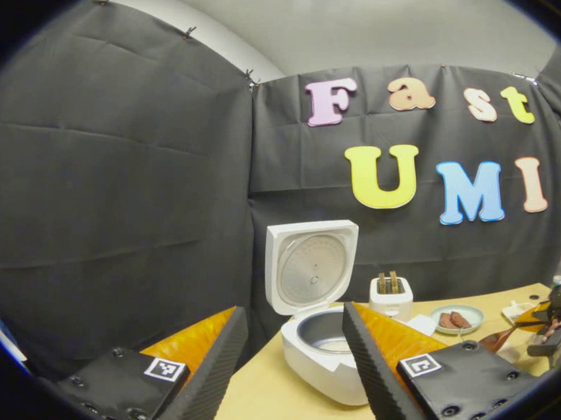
**Distance of the spot at <259, 211> from camera < 260 centimeters?
[A] Yes [B] No**
[A]

**Estimate the distance that separates the spot at <375, 164> and the spot at <292, 197>.
[A] 44.9 centimeters [B] 90.0 centimeters**
[A]

**depth of the spot at <289, 286>
[A] 31.7 centimeters [B] 52.3 centimeters**
[B]

**Give the depth of the spot at <281, 60> relative to the camera.
[A] 302.8 centimeters [B] 569.0 centimeters**
[A]

**Can you tell me whether the spot at <292, 197> or the spot at <375, 164> is closer to the camera?
[A] the spot at <292, 197> [B] the spot at <375, 164>**
[B]

**Please tell me the depth of the spot at <258, 229> as seen from the camera.
[A] 72.1 centimeters [B] 120.4 centimeters**
[B]

**Depth of the spot at <229, 175> from the viewer?
[A] 70.7 centimeters [B] 113.3 centimeters [C] 44.2 centimeters**
[B]

